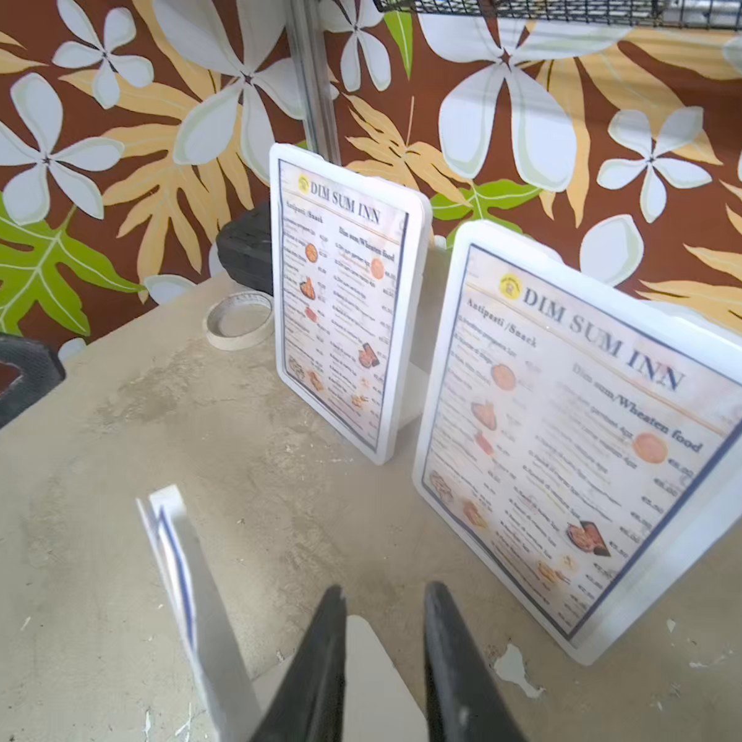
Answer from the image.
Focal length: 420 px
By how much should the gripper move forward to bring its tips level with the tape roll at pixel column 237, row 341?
15.4 inches.
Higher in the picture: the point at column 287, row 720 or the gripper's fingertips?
The gripper's fingertips.
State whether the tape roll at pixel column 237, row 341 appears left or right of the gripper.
Left.
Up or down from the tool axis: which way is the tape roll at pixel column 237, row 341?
Down.
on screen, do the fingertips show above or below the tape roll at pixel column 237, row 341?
Below.
